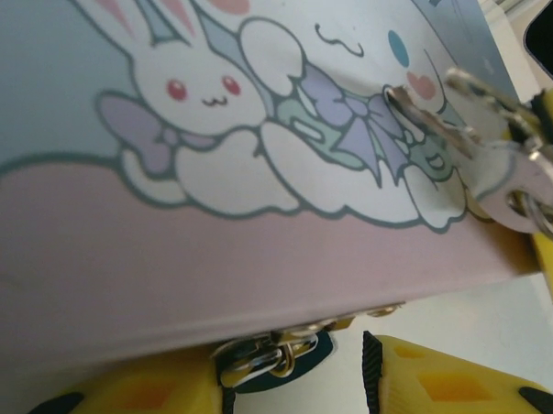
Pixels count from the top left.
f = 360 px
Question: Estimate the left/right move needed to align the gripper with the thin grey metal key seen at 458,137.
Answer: Right: 25 millimetres.

